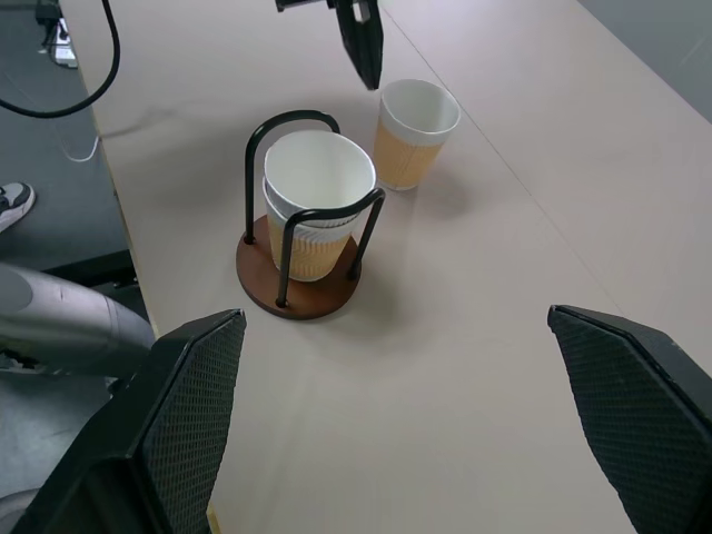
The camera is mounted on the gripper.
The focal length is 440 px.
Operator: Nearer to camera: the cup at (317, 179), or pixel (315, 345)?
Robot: Looks like the cup at (317, 179).
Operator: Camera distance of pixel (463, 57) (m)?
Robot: It's roughly 0.589 m from the lens.
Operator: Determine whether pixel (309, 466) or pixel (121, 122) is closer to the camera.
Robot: That would be pixel (309, 466).
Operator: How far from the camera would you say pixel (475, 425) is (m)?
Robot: The depth is 0.340 m.
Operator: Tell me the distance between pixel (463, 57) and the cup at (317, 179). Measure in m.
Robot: About 0.408 m apart.
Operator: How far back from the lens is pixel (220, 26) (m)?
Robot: Depth: 0.514 m.
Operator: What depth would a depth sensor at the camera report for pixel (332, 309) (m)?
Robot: Close to 0.357 m.
